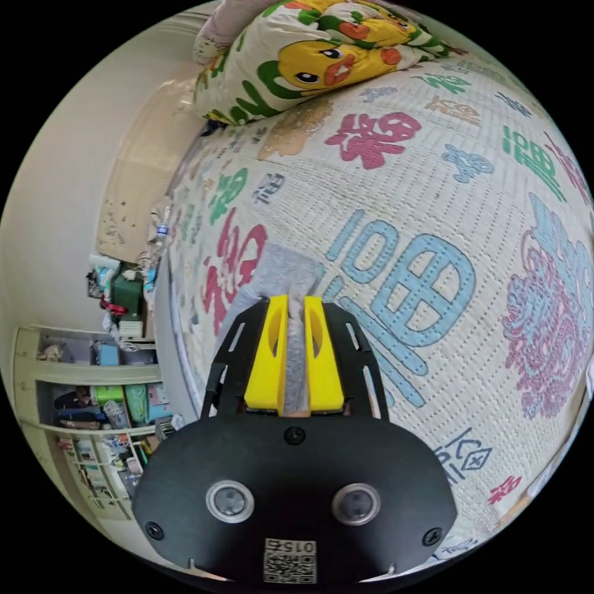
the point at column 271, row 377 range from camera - 0.068 m
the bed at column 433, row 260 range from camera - 0.114 m
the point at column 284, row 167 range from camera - 0.234 m
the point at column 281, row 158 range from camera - 0.244 m
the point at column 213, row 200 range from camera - 0.396 m
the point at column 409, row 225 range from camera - 0.127 m
